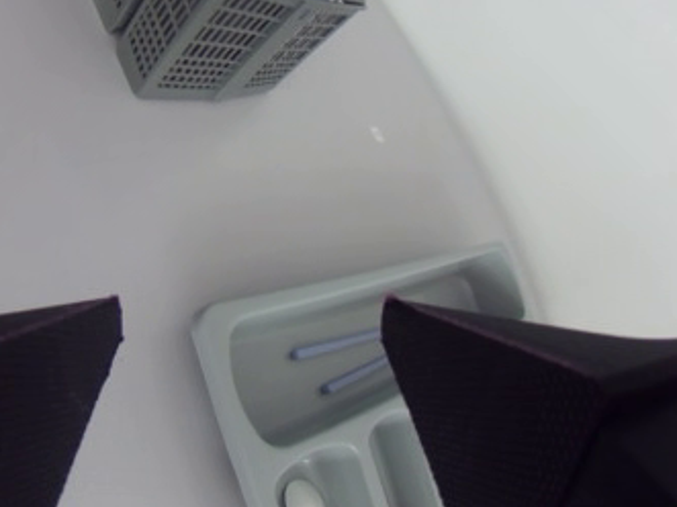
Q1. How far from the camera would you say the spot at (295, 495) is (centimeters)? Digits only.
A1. 24.6

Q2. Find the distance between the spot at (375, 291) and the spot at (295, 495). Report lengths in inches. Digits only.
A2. 5.8

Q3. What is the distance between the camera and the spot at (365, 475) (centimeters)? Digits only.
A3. 24.5

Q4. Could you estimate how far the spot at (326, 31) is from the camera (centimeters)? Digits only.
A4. 31.8

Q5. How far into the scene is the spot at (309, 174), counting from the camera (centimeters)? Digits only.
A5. 38.5

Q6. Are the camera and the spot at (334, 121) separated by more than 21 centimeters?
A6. Yes

